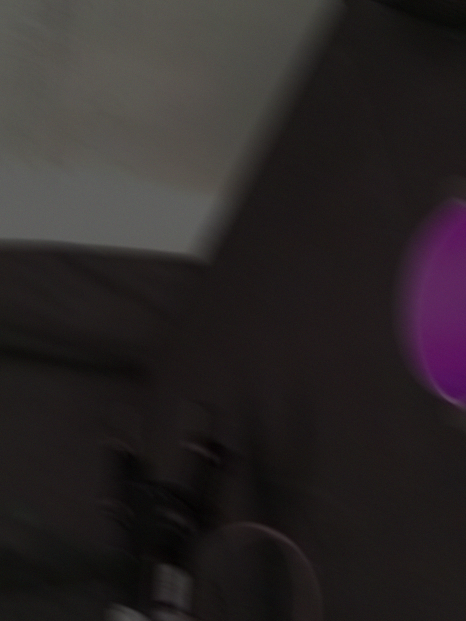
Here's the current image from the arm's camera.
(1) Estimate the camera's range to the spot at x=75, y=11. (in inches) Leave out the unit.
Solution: 28.5
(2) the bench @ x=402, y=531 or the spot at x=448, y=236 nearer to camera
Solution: spot at x=448, y=236
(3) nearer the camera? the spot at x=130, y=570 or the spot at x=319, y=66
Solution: spot at x=130, y=570
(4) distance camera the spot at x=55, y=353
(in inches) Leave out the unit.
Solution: 35.2
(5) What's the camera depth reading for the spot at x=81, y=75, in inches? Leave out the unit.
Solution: 31.6
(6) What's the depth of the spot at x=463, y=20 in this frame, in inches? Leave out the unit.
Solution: 10.5
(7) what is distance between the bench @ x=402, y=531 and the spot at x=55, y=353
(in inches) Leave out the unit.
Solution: 26.7
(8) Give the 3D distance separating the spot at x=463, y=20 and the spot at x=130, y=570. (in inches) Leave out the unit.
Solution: 13.9
